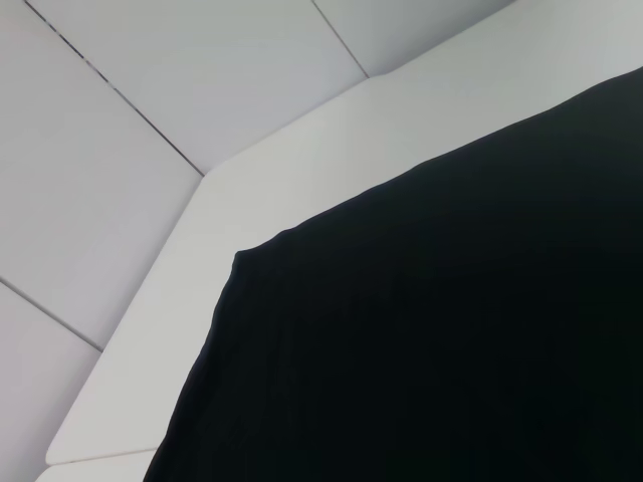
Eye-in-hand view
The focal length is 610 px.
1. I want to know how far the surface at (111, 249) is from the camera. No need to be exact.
About 95 cm
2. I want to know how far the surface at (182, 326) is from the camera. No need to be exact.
About 77 cm
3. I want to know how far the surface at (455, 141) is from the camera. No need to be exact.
About 63 cm
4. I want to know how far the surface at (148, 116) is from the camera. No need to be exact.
About 105 cm
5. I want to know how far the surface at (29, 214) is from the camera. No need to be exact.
About 87 cm
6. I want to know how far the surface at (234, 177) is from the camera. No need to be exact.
About 101 cm
